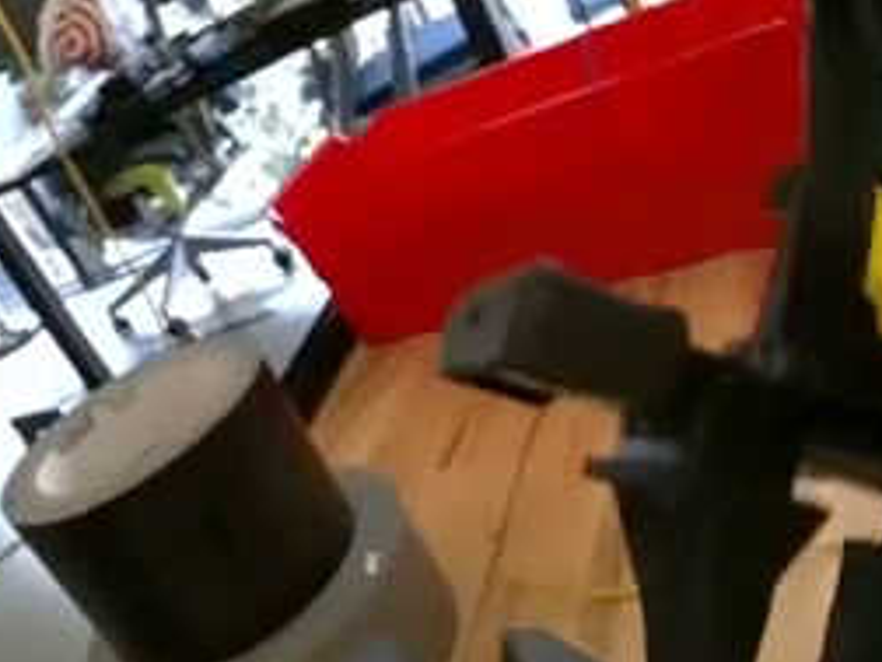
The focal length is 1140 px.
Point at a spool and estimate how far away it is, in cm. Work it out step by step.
Location: (176, 506)
Opposite edges: (70, 594), (303, 427)
Span in pixels = √((303 - 70)² + (594 - 427)²) = 287 px
Physical span ≈ 9.9 cm
Depth = focal length × physical span / span in pixels = 1140 × 9.9 / 287 = 39.3 cm
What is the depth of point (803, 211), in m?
0.23
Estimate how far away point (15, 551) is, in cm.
292.5
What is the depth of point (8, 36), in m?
3.60
